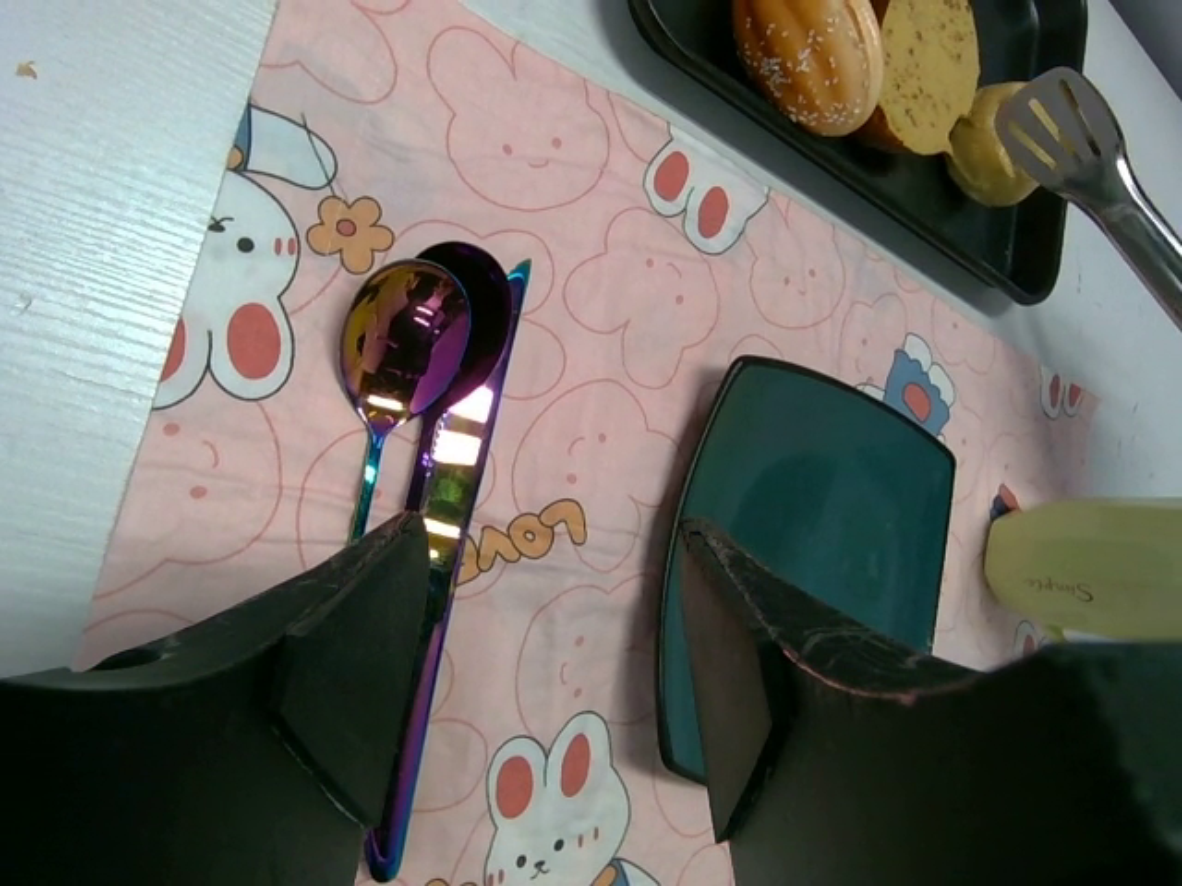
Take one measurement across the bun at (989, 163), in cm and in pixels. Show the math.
Actual span ≈ 6.5 cm
Endpoints: (980, 89), (995, 206)
Span in pixels = √((995 - 980)² + (206 - 89)²) = 118 px
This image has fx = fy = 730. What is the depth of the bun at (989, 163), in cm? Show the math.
Distance from the camera = focal length × actual span / span in pixels = 730 × 6.5 / 118 = 40.2 cm
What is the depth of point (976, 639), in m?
0.432
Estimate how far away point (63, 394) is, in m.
0.192
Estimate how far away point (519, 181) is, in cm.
26.7
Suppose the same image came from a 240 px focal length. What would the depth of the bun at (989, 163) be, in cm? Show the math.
Distance from the camera = focal length × actual span / span in pixels = 240 × 6.5 / 118 = 13.2 cm
